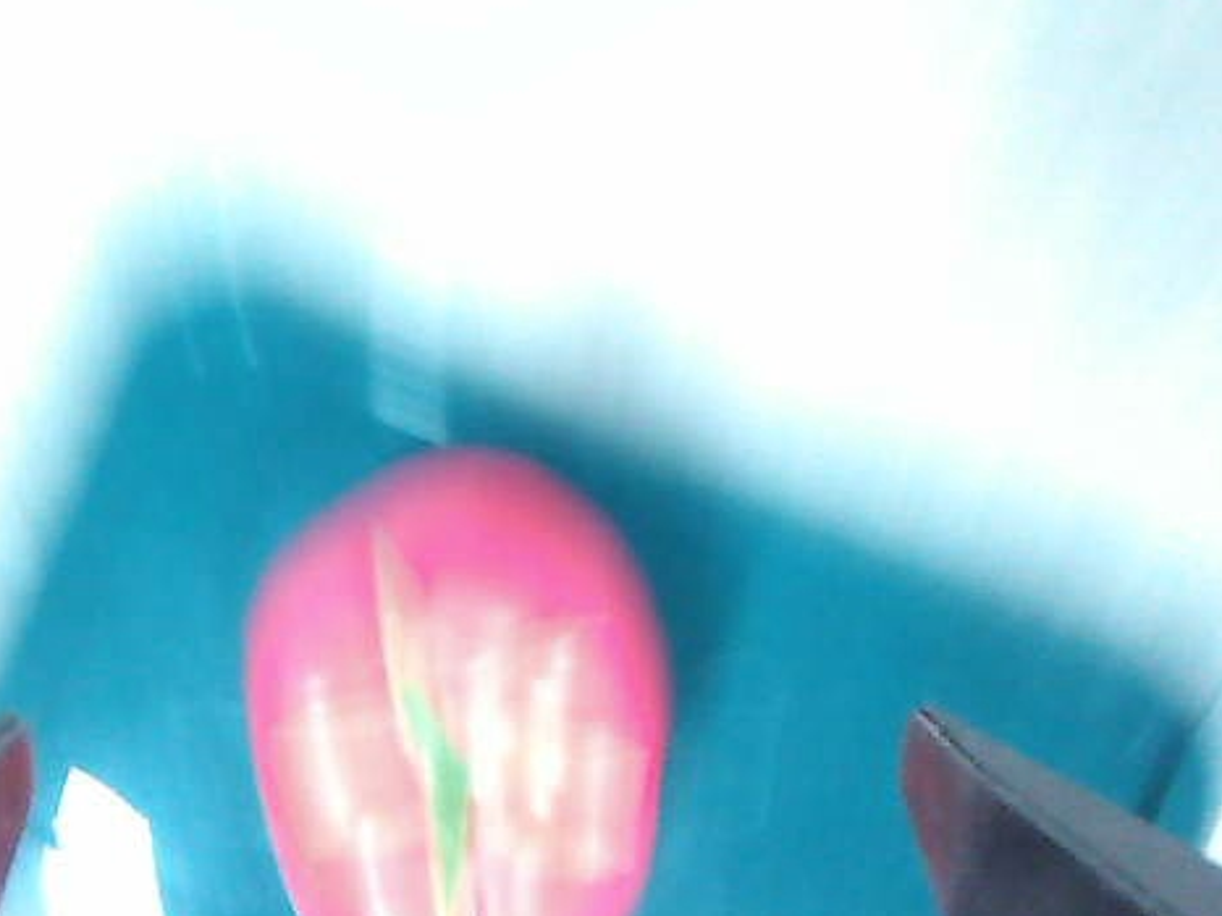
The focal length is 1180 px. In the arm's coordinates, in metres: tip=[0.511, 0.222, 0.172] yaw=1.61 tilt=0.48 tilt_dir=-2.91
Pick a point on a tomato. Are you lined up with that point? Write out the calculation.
Tomato: at (462, 736)
Going straight down, the gripper lands at: (513, 690)
Offset right in the image ≈ -0.008 m
Offset up in the image ≈ -0.008 m
Image right, in the arm's axes = (cos(yaw), sin(yaw)) = (cos(1.61), sin(1.61)) = (-0.039, 0.999)
Image up, in the arm's axes = (-sin(yaw), cos(yaw)) = (-0.999, -0.039)
Move = offset right × image right + offset up × image up = -0.008 × (-0.039, 0.999) + (-0.008) × (-0.999, -0.039) = (0.008, -0.008) m
New position = tip + move = (0.511, 0.222) + (0.008, -0.008) = (0.519, 0.214) m
Length of the move = √(0.008² + (-0.008)²) = 0.011 m
Lined up (within 0.02 m)? 0.011 < 0.02, so yes
